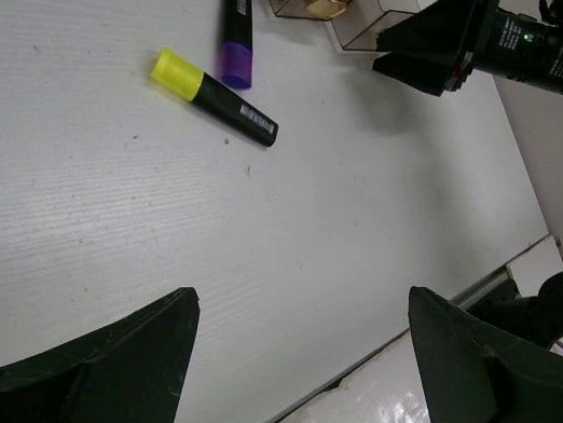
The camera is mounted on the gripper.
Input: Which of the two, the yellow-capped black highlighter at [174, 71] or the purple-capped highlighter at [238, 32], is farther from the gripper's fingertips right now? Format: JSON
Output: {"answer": "purple-capped highlighter"}
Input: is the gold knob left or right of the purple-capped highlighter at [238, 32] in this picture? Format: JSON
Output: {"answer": "right"}
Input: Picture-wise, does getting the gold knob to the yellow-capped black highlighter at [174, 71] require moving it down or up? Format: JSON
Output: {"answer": "down"}
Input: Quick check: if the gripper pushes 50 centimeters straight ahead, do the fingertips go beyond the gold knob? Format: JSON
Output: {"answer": true}
